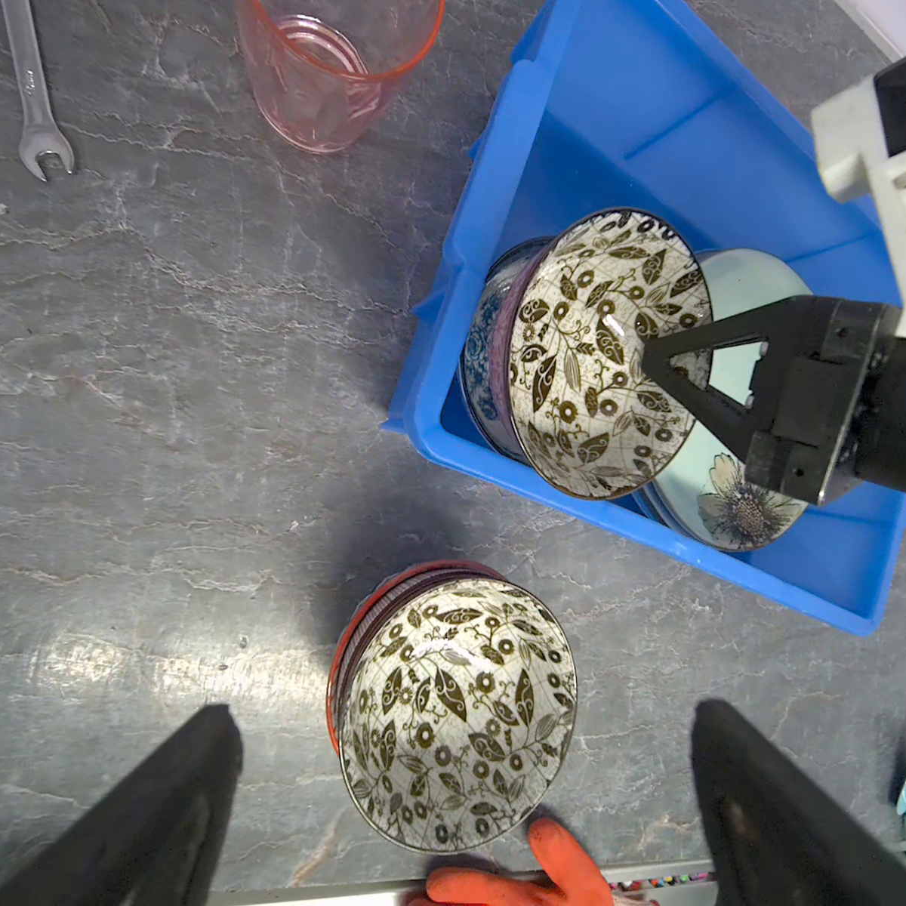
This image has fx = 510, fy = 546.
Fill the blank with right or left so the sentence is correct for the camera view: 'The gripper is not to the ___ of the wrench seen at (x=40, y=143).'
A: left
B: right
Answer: A
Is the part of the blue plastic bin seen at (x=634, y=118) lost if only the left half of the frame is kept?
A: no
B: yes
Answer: B
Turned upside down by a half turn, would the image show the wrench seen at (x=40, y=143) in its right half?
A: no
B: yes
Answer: B
